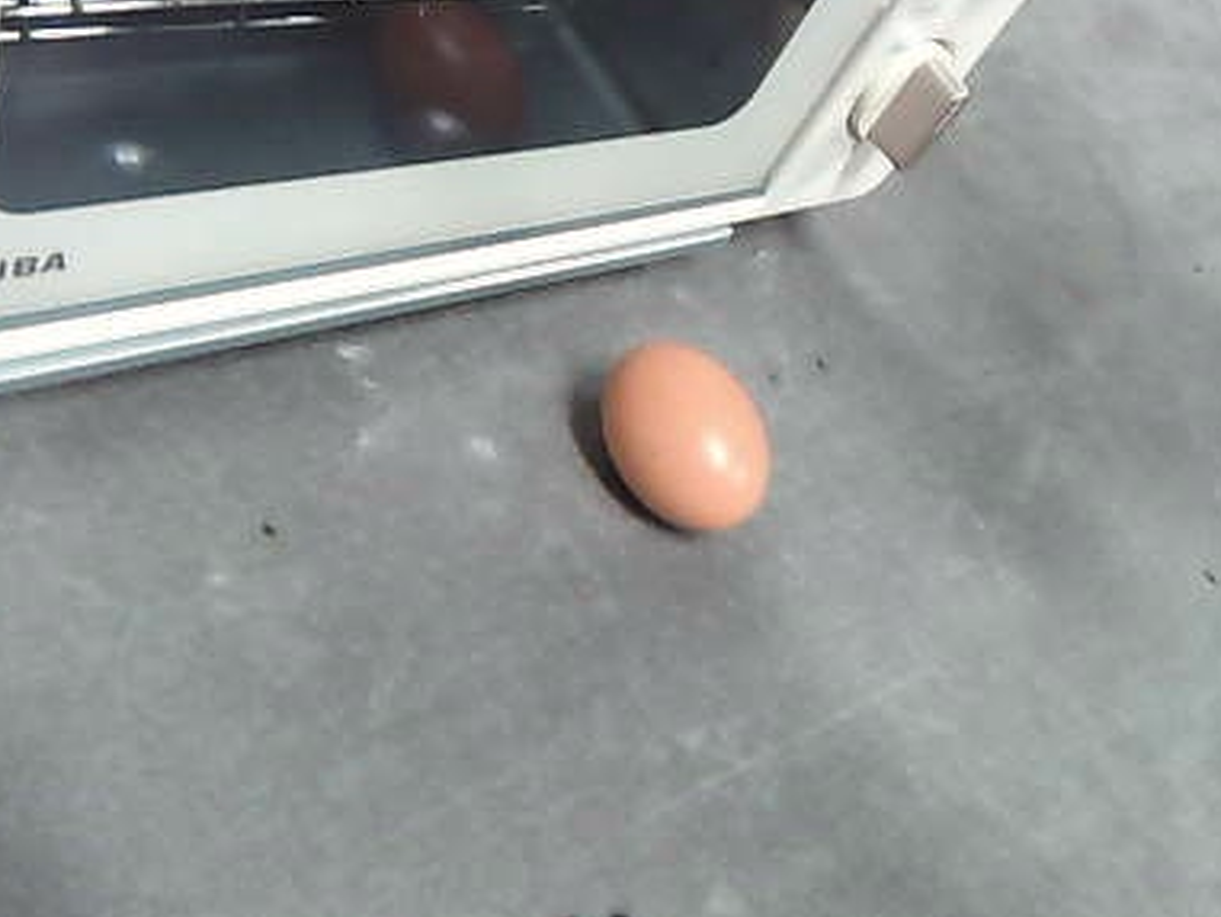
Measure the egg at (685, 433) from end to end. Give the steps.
Physical size ≈ 5.6 cm
Endpoints: (685, 344), (685, 530)
Size in the image = 530 - 344 = 186 px
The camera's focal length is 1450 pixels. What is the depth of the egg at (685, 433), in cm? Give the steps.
Depth = focal length × physical size / size in the image = 1450 × 5.6 / 186 = 43.7 cm
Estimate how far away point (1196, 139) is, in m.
0.710
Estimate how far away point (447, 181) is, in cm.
37.2
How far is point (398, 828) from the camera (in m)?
0.340
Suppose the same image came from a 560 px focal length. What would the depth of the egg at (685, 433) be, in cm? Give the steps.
Depth = focal length × physical size / size in the image = 560 × 5.6 / 186 = 16.9 cm
